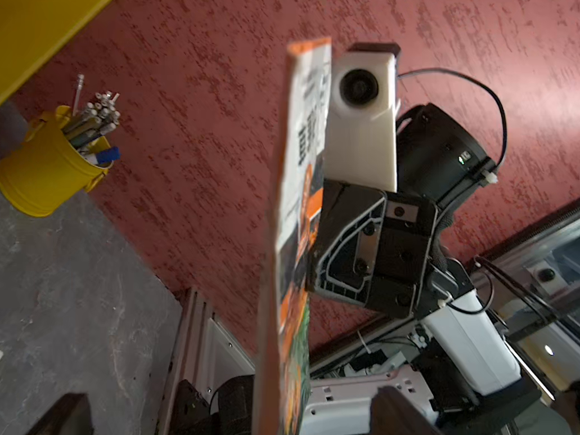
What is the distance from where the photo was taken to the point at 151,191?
26.56 inches

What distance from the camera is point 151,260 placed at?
735 mm

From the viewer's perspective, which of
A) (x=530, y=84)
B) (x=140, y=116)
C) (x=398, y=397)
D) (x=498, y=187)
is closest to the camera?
(x=398, y=397)

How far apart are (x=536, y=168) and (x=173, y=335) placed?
2.285 ft

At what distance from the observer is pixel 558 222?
30.94 inches

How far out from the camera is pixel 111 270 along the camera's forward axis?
0.56 meters

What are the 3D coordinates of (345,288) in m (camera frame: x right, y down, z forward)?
(0.027, 0.035, 0.216)

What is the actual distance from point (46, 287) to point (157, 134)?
308 millimetres

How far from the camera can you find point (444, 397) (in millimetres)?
484

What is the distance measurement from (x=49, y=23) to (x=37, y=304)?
304 mm

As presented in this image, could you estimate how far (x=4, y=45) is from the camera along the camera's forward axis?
0.776 ft

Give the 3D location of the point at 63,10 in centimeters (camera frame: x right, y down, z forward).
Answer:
(-15.8, -13.5, 23.4)

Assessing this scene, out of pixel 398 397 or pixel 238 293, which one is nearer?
pixel 398 397

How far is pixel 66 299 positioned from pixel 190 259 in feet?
1.01

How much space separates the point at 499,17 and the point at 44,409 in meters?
0.79

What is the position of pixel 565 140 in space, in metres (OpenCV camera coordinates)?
(0.466, -0.129, 0.742)

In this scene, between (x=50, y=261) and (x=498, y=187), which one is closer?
(x=50, y=261)

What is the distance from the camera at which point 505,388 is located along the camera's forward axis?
459 millimetres

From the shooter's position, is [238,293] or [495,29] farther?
[238,293]

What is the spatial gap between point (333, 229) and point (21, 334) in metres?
0.37

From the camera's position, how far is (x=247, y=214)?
28.35 inches

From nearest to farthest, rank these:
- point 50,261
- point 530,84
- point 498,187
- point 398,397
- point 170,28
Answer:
point 398,397 → point 50,261 → point 170,28 → point 530,84 → point 498,187

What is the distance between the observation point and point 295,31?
0.60 m
